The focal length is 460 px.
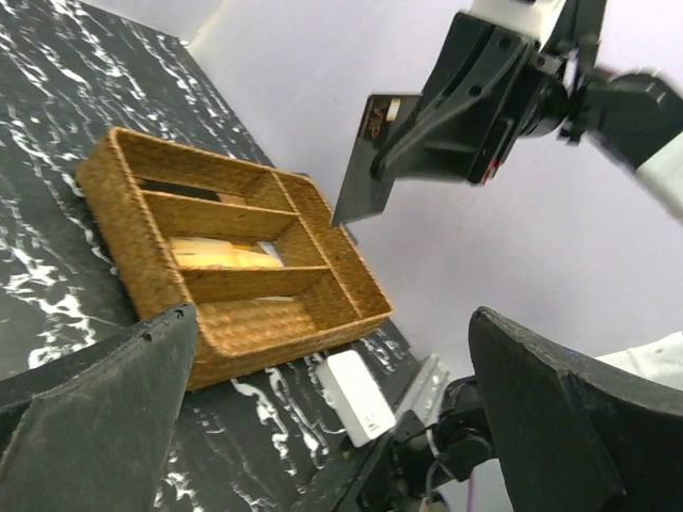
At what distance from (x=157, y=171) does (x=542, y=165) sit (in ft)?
1.76

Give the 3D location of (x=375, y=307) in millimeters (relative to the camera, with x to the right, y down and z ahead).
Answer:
(49, 75, 669)

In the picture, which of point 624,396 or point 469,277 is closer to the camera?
point 624,396

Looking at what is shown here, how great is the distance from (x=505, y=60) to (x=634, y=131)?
135mm

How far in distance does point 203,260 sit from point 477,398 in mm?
328

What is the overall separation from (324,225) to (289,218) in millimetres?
117

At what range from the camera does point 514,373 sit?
0.364ft

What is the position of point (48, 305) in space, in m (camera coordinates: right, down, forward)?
(-0.221, 0.038, 0.344)

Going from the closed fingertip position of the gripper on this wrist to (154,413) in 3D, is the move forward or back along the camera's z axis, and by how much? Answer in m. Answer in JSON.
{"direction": "back", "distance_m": 0.035}

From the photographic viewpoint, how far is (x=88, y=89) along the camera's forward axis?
1.805ft

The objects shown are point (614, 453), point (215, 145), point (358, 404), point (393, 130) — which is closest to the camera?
point (614, 453)

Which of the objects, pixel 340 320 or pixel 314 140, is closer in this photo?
pixel 340 320

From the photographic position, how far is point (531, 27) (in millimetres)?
289

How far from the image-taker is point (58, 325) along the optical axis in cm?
34.0

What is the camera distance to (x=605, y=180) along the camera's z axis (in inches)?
26.05

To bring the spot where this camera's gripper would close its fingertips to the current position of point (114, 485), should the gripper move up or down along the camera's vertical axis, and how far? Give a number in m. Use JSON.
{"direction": "down", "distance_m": 0.029}

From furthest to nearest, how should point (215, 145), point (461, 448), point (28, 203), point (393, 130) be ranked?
point (215, 145)
point (461, 448)
point (28, 203)
point (393, 130)

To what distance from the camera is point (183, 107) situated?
0.70 metres

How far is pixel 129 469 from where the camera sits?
0.332 ft

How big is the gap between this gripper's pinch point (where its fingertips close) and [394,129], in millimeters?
180

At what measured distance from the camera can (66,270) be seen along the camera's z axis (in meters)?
0.37

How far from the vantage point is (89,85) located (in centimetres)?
55.4

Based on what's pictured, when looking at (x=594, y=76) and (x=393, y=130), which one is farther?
(x=594, y=76)

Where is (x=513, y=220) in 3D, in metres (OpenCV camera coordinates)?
(0.268, -0.055, 0.718)

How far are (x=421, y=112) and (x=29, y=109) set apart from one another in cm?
40.1

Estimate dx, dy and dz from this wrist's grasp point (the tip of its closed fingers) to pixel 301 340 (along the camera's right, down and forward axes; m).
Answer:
(-0.036, 0.064, 0.301)

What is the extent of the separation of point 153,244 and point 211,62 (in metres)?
0.61
